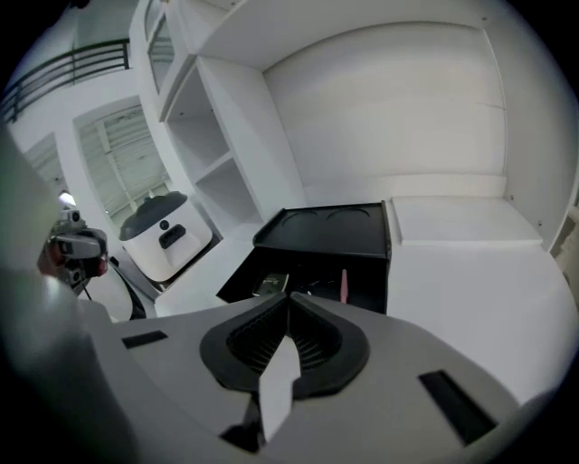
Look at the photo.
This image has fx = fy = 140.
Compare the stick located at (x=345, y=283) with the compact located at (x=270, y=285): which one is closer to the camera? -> The stick.
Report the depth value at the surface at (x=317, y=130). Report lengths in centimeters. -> 35.4 cm.
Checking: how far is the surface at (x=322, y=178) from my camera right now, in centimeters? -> 43.4 cm.
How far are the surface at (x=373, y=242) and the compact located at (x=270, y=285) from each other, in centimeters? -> 18.0 cm.
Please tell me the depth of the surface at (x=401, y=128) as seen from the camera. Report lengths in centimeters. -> 24.4 cm.
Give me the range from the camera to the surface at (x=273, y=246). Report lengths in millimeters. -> 254 mm.
